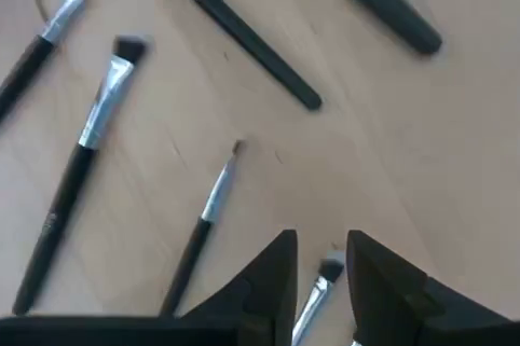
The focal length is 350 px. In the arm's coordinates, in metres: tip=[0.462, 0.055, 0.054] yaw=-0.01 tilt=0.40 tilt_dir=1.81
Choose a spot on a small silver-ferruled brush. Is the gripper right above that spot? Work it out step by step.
Small silver-ferruled brush: at (324, 274)
Spot straight below the gripper: (326, 240)
Offset right in the image ≈ -0.001 m
Offset up in the image ≈ -0.015 m
Image right, in the arm's axes = (cos(yaw), sin(yaw)) = (cos(-0.01), sin(-0.01)) = (1.000, -0.010)
Image up, in the arm's axes = (-sin(yaw), cos(yaw)) = (0.010, 1.000)
Move = offset right * image right + offset up * image up = -0.001 * (1.000, -0.010) + (-0.015) * (0.010, 1.000) = (-0.001, -0.015) m
Target = tip + move = (0.462, 0.055) + (-0.001, -0.015) = (0.461, 0.040) m
Distance to move = sqrt((-0.001)^2 + (-0.015)^2) = 0.015 m
Lined up (within 0.02 m)? 0.015 < 0.02, so yes
